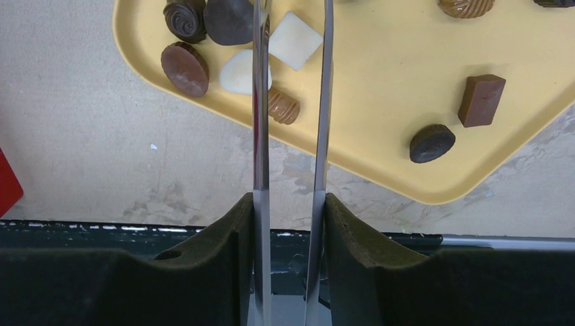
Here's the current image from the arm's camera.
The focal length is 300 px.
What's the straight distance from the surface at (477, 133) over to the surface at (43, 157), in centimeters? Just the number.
36.8
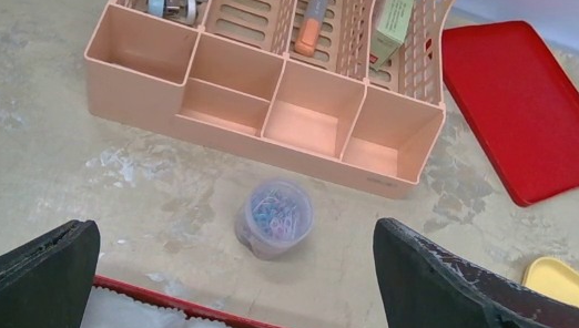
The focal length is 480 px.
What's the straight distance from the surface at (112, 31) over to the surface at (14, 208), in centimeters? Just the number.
17.5
